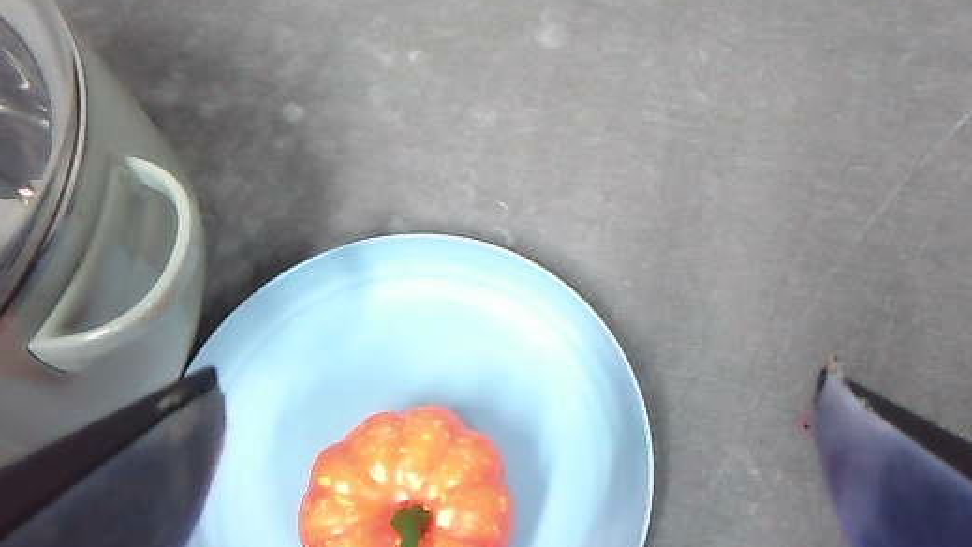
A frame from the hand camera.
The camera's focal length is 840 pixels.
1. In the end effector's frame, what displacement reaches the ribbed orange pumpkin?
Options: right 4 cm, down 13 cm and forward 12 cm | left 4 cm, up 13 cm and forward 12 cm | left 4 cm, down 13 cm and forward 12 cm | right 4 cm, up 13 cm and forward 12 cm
left 4 cm, down 13 cm and forward 12 cm
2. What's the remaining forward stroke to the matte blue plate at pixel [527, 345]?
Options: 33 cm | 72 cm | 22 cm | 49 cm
22 cm
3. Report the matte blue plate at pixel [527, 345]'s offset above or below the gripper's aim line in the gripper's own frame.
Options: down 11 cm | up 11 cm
down 11 cm
